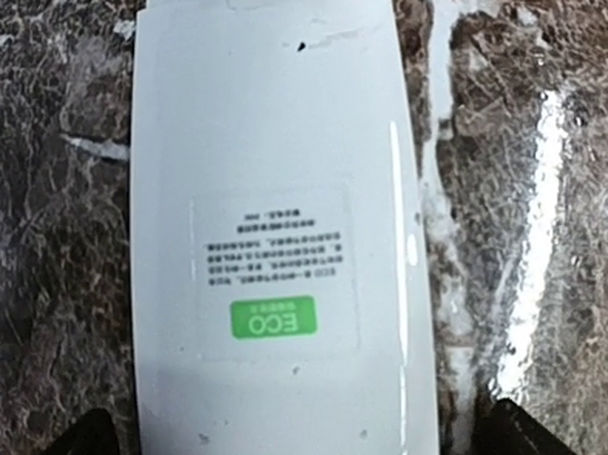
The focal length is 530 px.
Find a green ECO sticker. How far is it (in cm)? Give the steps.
Location: (273, 316)
Opposite edges: (232, 321), (315, 314)
Apparent span = √((315 - 232)² + (321 - 314)²) = 83 px
Physical span ≈ 1.5 cm
Depth = focal length × physical span / apparent span = 530 × 1.5 / 83 = 9.6 cm
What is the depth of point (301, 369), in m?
0.086
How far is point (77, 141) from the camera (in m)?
0.120
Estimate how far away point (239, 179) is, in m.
0.096
